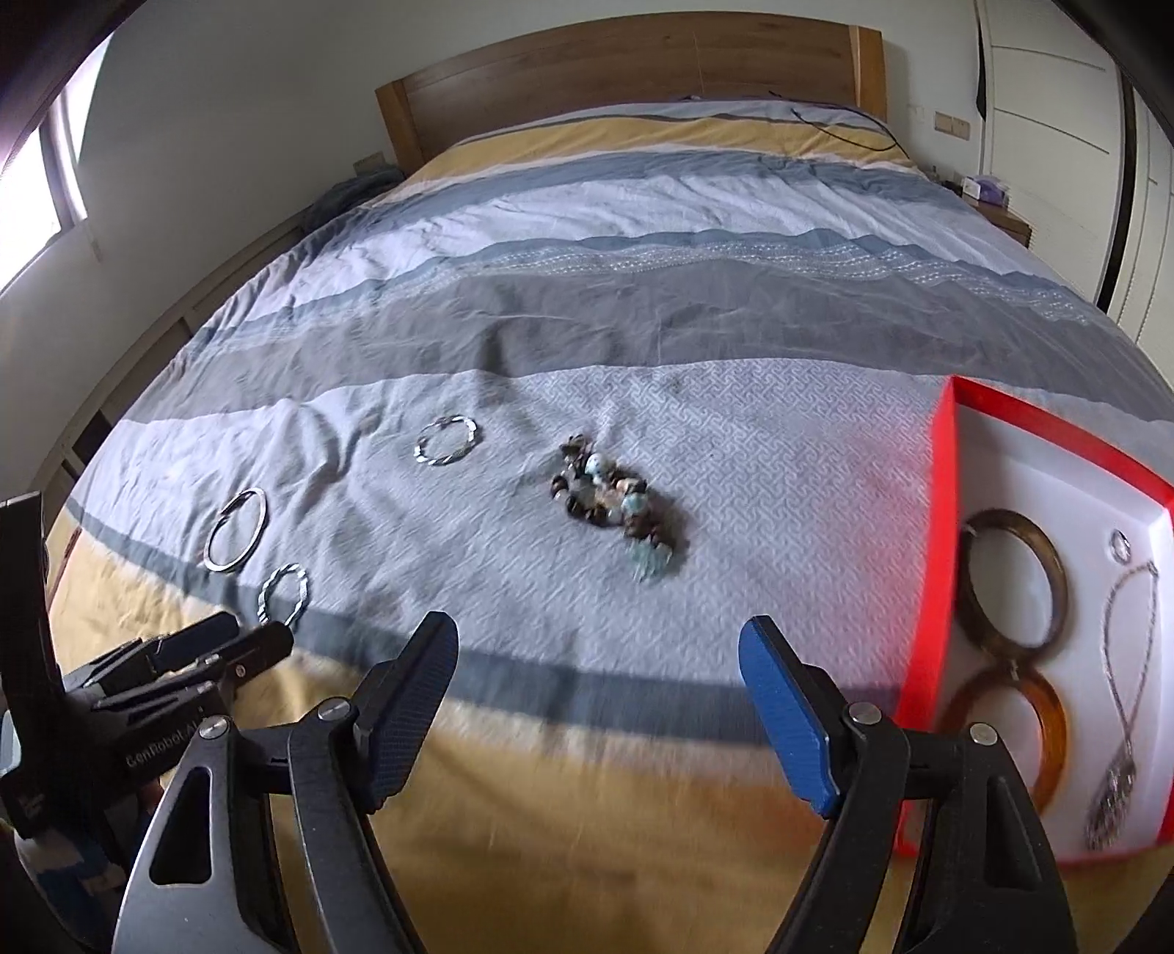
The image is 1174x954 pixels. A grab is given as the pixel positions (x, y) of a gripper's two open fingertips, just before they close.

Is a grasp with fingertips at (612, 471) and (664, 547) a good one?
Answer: No

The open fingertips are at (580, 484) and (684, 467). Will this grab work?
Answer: No

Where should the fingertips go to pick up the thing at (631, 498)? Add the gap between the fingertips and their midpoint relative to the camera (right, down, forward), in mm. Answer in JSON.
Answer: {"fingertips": [[582, 514], [691, 498]], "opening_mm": 49, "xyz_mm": [17, 2, 200]}

